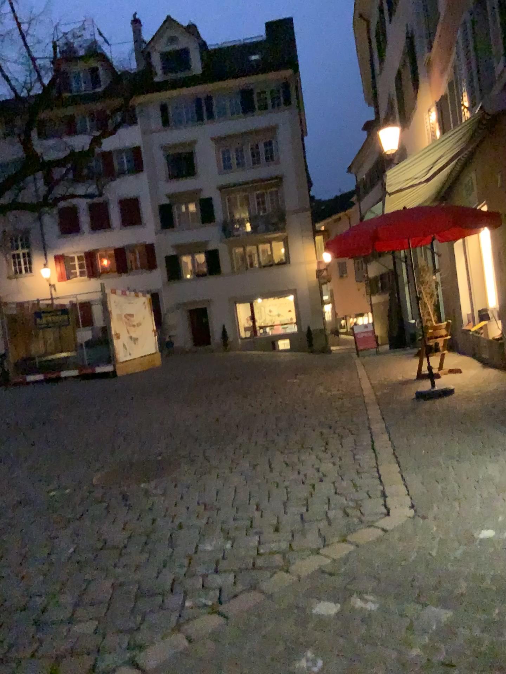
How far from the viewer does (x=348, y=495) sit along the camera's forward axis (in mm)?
3535

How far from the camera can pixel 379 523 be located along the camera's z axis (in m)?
3.02

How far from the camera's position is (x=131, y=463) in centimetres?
488

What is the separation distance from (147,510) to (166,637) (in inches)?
58.9

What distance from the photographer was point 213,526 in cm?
332

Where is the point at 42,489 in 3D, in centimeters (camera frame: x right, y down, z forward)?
(-165, 126, 439)

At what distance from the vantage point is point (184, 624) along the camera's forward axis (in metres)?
2.35

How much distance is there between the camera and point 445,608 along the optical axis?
7.03 feet

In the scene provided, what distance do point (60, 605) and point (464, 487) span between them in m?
2.30

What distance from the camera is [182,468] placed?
4602 mm

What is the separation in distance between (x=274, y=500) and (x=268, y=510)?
0.59 ft

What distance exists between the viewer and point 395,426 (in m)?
4.84

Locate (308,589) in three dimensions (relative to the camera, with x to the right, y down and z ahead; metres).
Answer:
(0.25, 1.14, 2.45)

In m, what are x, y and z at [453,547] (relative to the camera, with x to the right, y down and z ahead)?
(0.94, 1.02, 2.61)

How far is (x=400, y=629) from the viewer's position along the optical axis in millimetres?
2057
